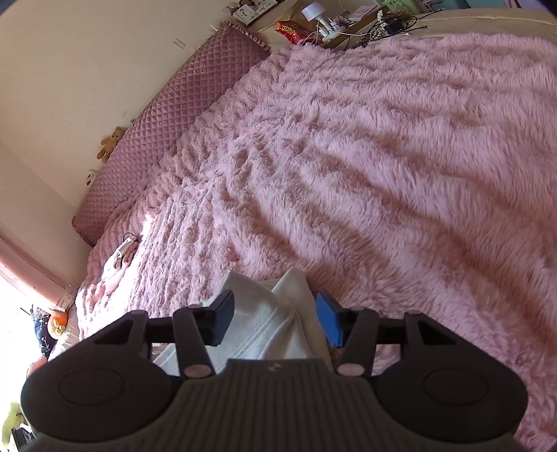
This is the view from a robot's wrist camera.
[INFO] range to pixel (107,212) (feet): 5.6
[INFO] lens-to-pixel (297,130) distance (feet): 1.6
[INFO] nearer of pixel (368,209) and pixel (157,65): pixel (368,209)
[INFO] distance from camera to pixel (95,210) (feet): 5.6
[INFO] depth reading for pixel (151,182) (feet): 5.1
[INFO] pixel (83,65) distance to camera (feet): 4.3
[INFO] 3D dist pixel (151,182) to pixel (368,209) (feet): 5.3
